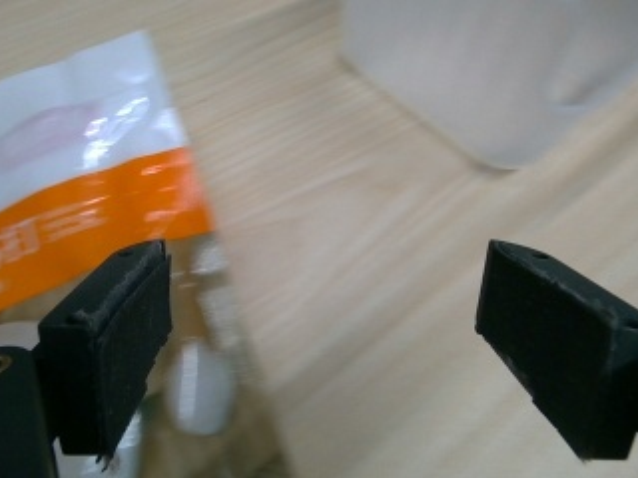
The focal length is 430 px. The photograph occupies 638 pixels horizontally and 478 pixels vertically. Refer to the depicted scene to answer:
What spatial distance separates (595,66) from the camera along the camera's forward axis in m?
0.281

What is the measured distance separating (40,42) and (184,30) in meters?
0.085

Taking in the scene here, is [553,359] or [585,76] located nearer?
[553,359]

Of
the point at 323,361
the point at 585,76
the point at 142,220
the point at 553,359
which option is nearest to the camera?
the point at 553,359

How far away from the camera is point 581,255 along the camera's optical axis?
0.679 ft

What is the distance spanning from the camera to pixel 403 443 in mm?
156

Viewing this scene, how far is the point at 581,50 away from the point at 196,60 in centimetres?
24.2

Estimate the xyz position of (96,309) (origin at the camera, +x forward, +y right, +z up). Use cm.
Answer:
(6.5, -3.5, -1.1)

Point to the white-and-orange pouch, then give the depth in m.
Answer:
[14,200], 0.149 m

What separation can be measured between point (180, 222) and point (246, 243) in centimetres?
4.5

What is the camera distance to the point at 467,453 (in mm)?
157

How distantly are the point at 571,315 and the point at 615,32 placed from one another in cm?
31.4

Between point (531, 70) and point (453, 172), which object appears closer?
point (531, 70)

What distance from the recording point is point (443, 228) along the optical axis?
20.6 cm

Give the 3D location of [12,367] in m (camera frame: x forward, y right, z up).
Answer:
(0.059, -0.044, -0.019)

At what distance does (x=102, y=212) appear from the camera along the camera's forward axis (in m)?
0.146

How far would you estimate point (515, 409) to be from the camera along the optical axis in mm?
167

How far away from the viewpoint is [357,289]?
18.5cm
